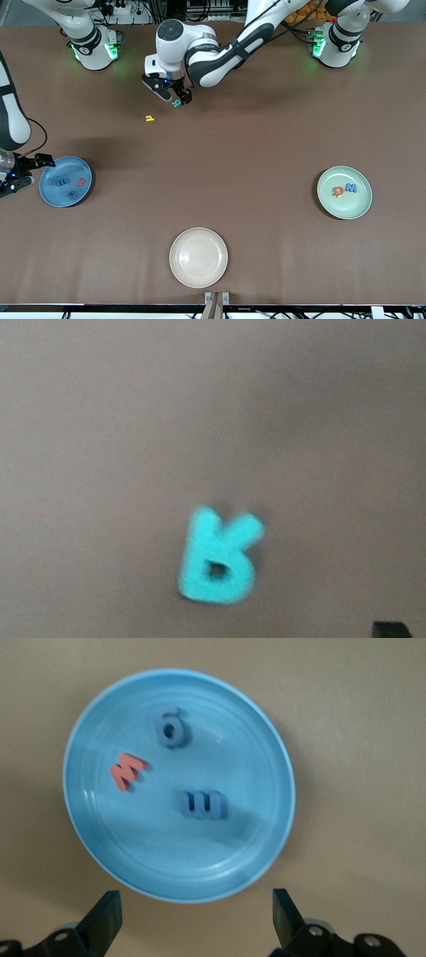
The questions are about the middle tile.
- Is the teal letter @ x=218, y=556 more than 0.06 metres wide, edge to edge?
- no
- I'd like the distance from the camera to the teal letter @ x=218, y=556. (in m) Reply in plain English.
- Approximately 0.240 metres.
